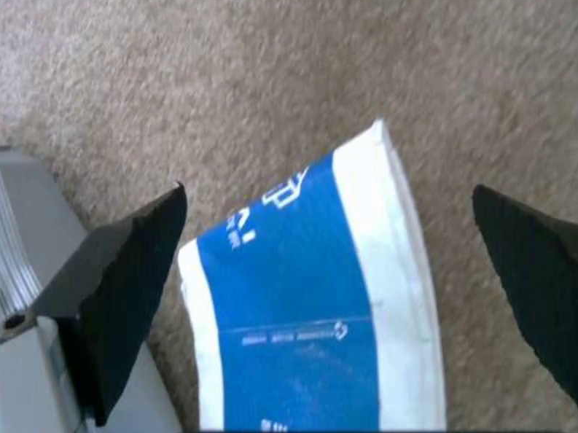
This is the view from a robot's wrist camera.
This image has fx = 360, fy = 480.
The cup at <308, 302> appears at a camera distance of 16.2 centimeters.
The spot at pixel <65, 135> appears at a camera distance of 26.0 centimeters.
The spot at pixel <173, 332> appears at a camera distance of 22.3 centimeters.
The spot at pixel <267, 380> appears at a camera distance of 17.6 centimeters.
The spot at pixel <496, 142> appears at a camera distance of 14.0 centimeters.
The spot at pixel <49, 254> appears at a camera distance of 18.0 centimeters.
